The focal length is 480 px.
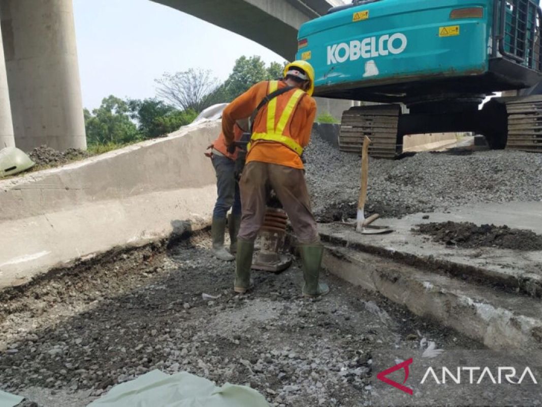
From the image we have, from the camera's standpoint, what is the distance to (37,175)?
3.67 meters

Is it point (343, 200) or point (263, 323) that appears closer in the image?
point (263, 323)

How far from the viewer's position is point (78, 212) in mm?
3869

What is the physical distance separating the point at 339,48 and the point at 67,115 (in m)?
9.13

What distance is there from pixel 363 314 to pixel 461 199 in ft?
9.62

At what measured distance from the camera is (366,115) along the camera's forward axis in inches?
313

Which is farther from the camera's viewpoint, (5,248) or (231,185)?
(231,185)

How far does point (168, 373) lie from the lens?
2.49 metres

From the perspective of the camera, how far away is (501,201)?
5356mm

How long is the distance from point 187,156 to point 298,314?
2.60 m

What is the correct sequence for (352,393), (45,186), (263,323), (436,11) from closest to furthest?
(352,393) → (263,323) → (45,186) → (436,11)

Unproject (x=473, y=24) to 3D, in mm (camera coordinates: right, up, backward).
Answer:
(2646, 2336, -6251)

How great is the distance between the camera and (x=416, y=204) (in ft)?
16.8

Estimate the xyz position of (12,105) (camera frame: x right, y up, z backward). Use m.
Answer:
(-7.42, 2.82, -13.74)

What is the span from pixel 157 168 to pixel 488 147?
6608mm

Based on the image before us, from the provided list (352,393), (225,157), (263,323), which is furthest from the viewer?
(225,157)

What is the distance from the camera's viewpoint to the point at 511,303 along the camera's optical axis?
2.43 m

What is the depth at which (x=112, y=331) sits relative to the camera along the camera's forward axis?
120 inches

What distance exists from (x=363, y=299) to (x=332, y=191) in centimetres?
260

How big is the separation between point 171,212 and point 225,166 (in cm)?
78

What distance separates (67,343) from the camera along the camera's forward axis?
9.60 feet

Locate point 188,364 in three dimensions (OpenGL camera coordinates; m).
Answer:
(-0.45, -0.86, -2.58)

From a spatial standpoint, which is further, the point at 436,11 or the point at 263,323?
the point at 436,11
